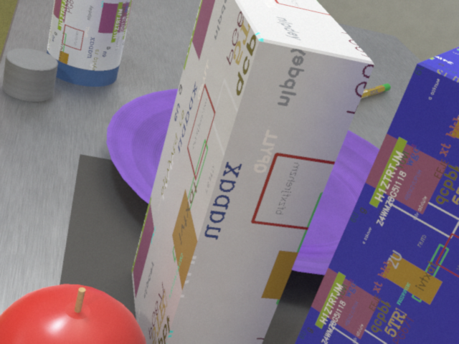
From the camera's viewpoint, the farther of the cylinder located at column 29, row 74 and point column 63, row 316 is the cylinder located at column 29, row 74.
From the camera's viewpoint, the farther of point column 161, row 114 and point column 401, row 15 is point column 401, row 15.
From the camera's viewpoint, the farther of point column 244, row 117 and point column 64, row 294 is point column 64, row 294.
